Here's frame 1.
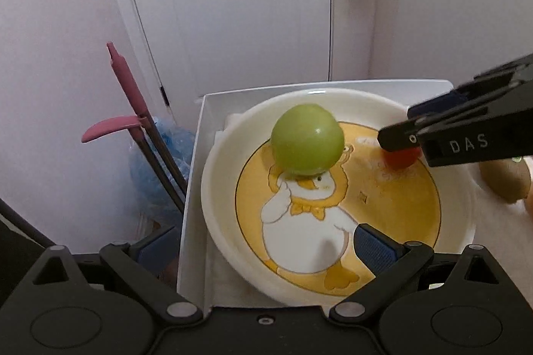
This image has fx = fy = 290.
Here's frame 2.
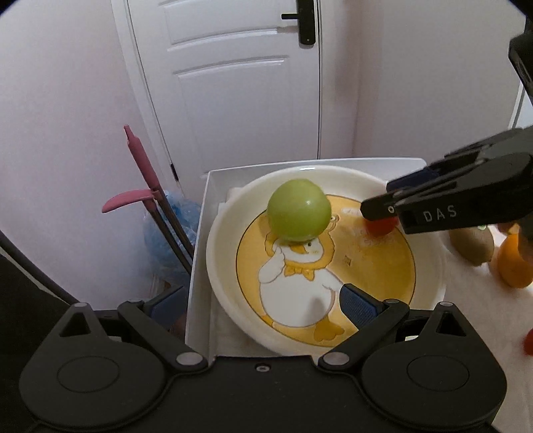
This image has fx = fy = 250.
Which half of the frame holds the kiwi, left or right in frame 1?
right
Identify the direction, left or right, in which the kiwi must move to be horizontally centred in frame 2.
left
